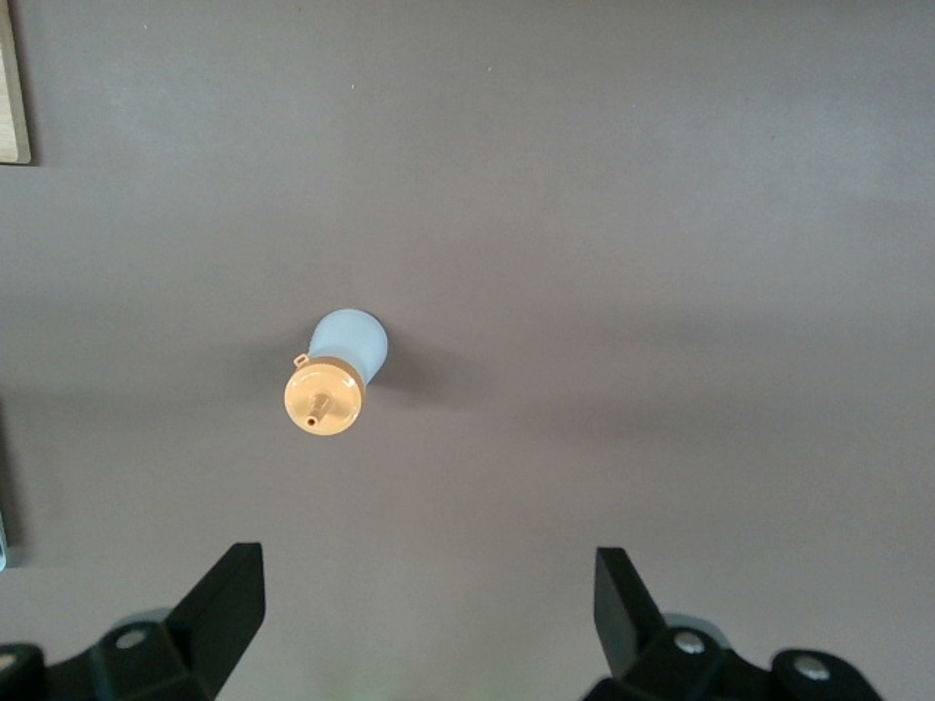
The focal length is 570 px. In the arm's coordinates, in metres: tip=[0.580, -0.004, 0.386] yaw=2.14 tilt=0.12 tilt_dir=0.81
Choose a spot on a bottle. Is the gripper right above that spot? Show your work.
Bottle: at (333, 381)
Spot straight below the gripper: (443, 321)
Error right in the picture ≈ -0.074 m
Error up in the picture ≈ -0.011 m
Picture right, in the arm's axes = (cos(yaw), sin(yaw)) = (cos(2.14), sin(2.14)) = (-0.539, 0.842)
Picture up, in the arm's axes = (-sin(yaw), cos(yaw)) = (-0.842, -0.539)
Move = error right × picture right + error up × picture up = -0.074 × (-0.539, 0.842) + (-0.011) × (-0.842, -0.539) = (0.049, -0.056) m
Target = tip + move = (0.580, -0.004) + (0.049, -0.056) = (0.629, -0.060) m
Length of the move = √(0.049² + (-0.056)²) = 0.074 m
Lined up (within 0.02 m)? 0.074 ≥ 0.02, so no
